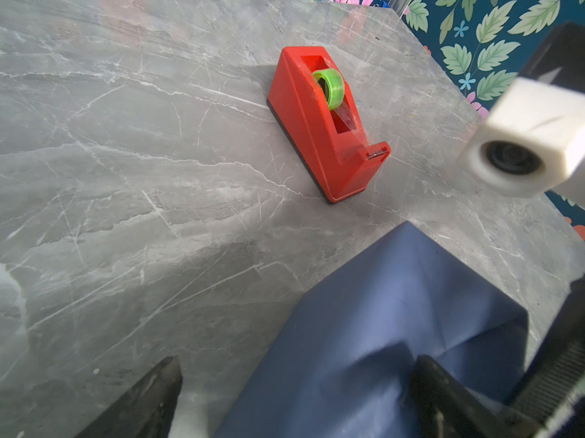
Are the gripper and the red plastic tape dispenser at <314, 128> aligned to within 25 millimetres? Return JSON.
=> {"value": false}
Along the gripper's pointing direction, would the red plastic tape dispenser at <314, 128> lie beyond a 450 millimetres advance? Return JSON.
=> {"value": false}
